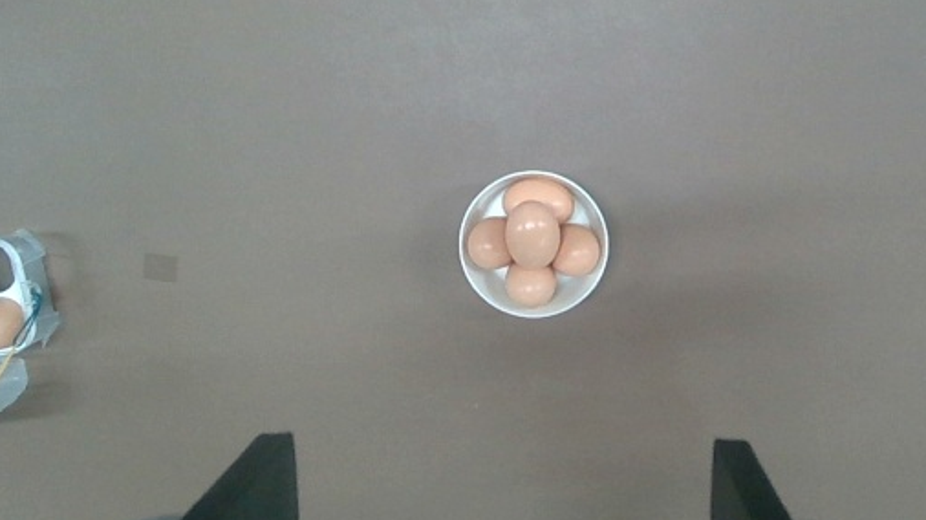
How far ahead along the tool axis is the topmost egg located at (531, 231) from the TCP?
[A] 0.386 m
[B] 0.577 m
[A] 0.386 m

